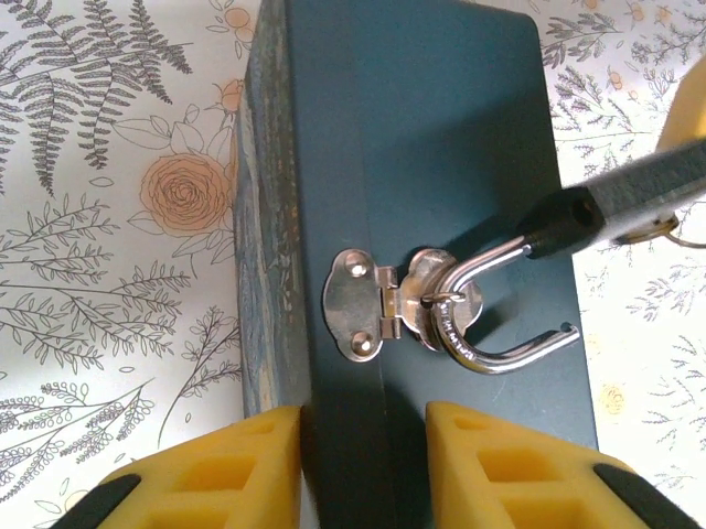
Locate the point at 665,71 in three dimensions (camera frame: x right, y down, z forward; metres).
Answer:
(0.241, -0.152, 0.332)

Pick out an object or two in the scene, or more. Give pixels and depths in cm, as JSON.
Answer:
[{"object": "blue box", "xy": [441, 110], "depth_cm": 10.5}, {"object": "counter", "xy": [99, 220], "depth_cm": 19.0}, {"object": "hasp", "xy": [359, 303], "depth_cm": 8.6}]

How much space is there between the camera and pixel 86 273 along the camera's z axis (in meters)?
0.186

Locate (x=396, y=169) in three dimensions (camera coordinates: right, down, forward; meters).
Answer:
(0.009, -0.022, 0.098)

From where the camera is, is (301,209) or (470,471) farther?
(301,209)

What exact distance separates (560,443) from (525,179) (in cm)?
6.6

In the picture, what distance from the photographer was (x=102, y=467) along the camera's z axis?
0.177 meters

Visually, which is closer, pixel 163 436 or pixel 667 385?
pixel 163 436

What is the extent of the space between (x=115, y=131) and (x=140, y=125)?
0.011m

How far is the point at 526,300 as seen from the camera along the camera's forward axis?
0.348 ft

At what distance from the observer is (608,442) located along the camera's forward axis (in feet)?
0.865

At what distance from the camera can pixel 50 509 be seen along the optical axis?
17.0 centimetres

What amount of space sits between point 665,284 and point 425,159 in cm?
28.5

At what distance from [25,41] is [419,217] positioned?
0.207m

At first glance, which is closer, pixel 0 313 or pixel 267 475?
pixel 267 475

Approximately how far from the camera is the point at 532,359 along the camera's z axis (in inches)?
3.74

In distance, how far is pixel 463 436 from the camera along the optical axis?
73mm

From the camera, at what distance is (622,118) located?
309mm
